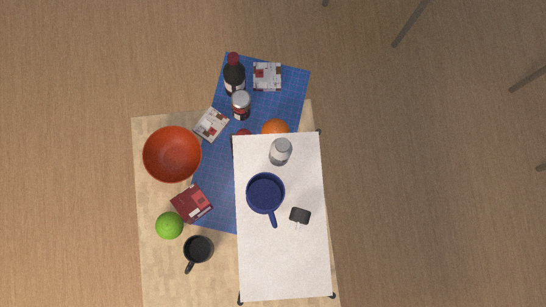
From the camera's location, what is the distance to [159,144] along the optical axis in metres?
1.33

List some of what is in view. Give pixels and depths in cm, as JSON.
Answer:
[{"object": "mug", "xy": [265, 194], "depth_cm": 106.2}, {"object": "bowl", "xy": [172, 154], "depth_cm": 134.1}, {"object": "can", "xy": [241, 105], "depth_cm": 124.4}, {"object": "charger", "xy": [299, 217], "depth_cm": 102.1}]

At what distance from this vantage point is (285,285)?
1.03 metres

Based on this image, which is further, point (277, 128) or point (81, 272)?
point (81, 272)

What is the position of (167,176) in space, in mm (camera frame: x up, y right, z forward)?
(-64, -296, 1312)

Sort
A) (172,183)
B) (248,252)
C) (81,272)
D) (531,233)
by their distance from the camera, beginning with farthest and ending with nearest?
(531,233) → (81,272) → (172,183) → (248,252)

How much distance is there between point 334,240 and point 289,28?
99.0 centimetres

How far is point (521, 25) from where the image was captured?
225.5 cm

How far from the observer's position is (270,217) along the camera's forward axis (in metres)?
0.99

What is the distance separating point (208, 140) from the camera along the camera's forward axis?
4.357ft

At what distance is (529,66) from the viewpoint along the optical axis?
2.21 metres

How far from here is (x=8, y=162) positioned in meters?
1.99

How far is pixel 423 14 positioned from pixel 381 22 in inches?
8.45

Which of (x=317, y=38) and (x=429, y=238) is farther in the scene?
(x=317, y=38)

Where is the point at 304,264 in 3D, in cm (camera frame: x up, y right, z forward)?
(-24.6, 7.1, 103.9)

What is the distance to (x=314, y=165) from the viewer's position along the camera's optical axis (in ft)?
3.56

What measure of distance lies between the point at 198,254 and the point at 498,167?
4.855 feet

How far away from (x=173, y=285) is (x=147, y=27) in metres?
1.32
